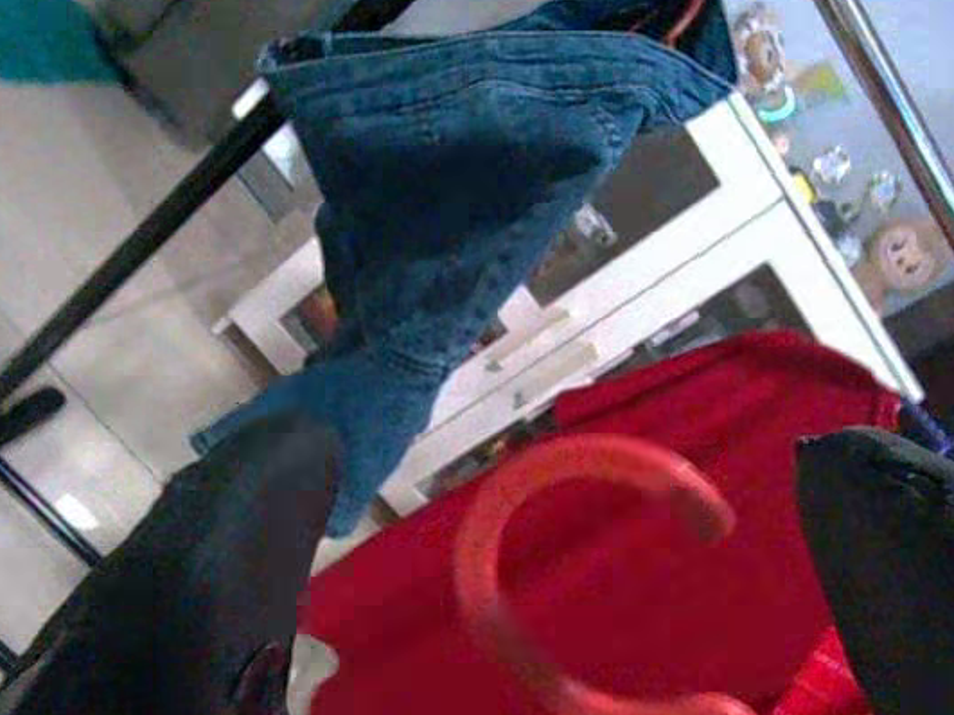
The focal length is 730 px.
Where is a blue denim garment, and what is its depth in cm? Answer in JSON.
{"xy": [455, 148], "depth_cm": 41.1}
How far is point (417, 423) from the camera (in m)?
0.47
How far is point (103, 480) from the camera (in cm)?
88.9
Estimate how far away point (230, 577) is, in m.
0.07
